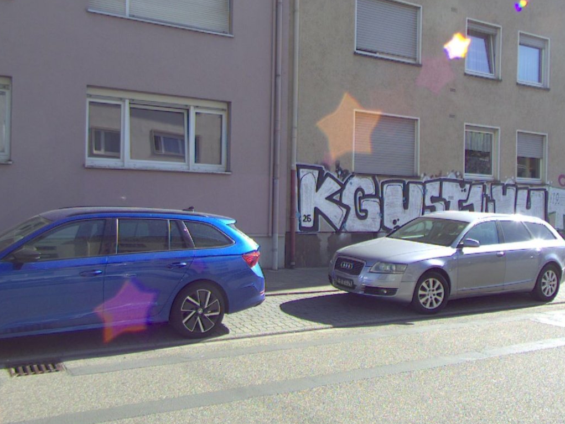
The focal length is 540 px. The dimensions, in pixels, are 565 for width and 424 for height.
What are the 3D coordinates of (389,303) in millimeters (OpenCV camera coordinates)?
(1654, 1364, 8520)

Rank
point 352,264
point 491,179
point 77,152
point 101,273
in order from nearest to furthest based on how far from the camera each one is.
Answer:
point 101,273 < point 352,264 < point 77,152 < point 491,179

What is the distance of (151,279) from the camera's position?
6.15 m

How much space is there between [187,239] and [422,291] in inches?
150

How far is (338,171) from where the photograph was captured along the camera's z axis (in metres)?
12.8

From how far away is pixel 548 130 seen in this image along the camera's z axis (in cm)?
1671

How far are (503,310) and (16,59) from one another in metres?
9.01

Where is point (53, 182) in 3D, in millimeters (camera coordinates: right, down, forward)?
(-4109, -505, 9662)

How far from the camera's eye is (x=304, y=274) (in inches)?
428

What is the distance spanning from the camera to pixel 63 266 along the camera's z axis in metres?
5.64

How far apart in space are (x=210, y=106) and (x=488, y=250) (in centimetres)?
604

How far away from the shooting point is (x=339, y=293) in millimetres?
9128

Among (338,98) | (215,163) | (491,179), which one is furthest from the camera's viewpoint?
(491,179)

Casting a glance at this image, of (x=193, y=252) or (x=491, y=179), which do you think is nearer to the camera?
(x=193, y=252)

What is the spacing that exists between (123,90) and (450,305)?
22.9 ft

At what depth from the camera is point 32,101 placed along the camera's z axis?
942 cm

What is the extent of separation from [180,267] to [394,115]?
9.06m

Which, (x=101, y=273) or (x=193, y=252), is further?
(x=193, y=252)

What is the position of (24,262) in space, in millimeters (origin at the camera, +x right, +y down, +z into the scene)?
(-2612, 493, 5436)

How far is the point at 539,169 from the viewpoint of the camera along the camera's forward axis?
1668cm

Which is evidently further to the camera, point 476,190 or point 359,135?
point 476,190

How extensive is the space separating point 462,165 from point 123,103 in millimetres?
9415

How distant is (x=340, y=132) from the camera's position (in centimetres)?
1284
